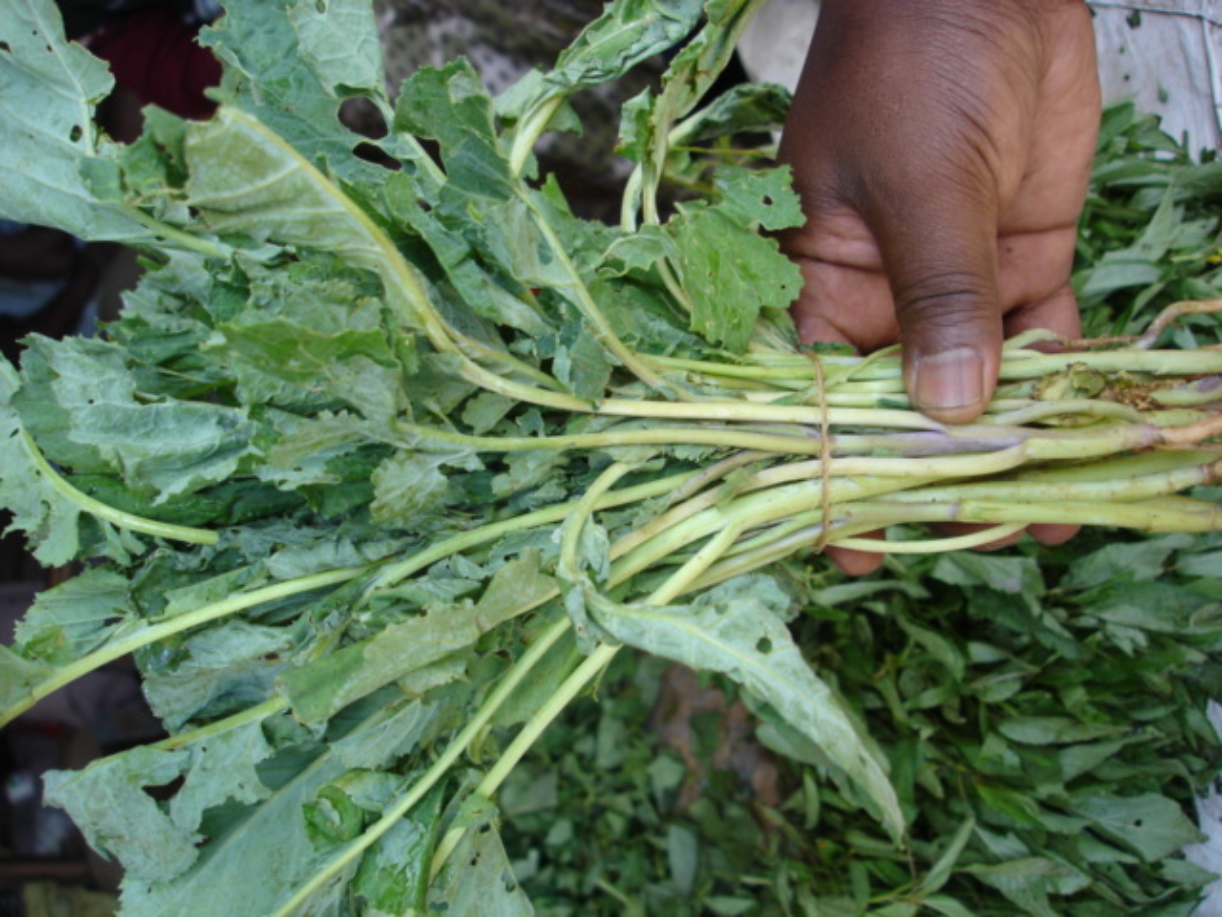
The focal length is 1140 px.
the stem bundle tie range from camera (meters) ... 0.319
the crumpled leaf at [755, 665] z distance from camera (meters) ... 0.261
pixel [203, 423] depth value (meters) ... 0.300
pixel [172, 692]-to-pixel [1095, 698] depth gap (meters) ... 0.117
